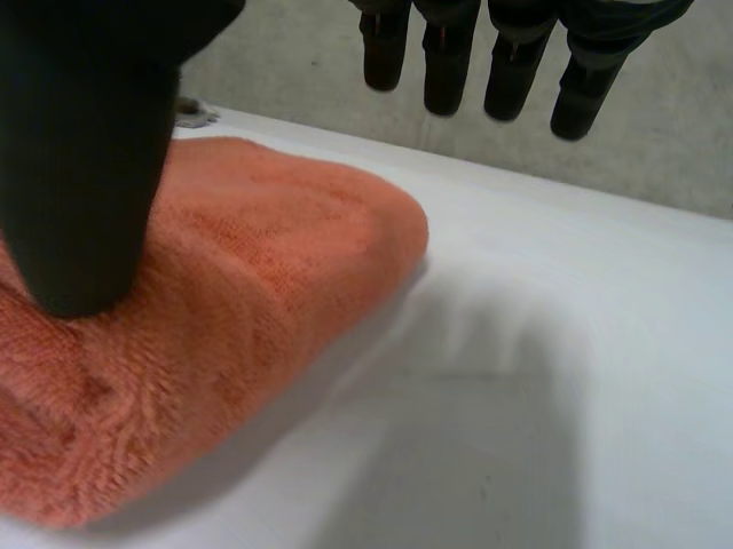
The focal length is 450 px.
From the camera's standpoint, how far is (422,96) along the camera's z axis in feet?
2.197

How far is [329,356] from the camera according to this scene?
0.238 m
